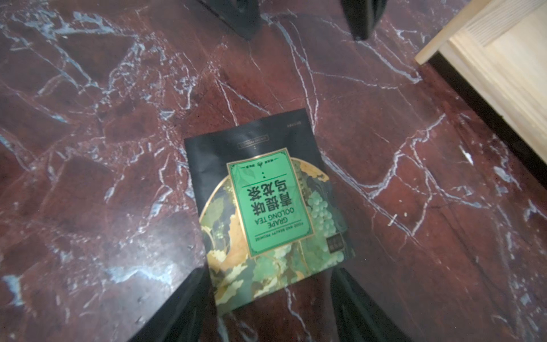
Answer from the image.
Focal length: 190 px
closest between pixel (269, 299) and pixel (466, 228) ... Pixel (269, 299)
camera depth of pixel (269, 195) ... 11.0 cm
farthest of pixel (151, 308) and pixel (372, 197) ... Pixel (372, 197)
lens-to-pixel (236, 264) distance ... 10.0 cm
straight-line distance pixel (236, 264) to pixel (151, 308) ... 4.4 cm
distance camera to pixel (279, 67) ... 14.1 cm
